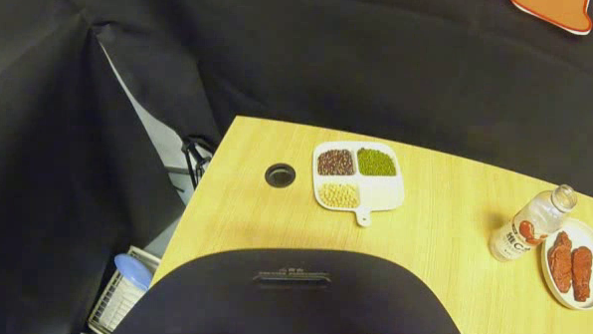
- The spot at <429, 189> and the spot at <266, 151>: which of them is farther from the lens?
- the spot at <266, 151>
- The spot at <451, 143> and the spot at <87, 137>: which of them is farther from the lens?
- the spot at <87, 137>
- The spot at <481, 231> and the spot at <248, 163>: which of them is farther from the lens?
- the spot at <248, 163>
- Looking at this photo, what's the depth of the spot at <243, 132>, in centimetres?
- 70.1 cm
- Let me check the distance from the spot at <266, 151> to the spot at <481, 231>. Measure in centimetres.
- 45.5 cm
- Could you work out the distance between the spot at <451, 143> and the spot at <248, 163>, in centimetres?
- 43.0 cm
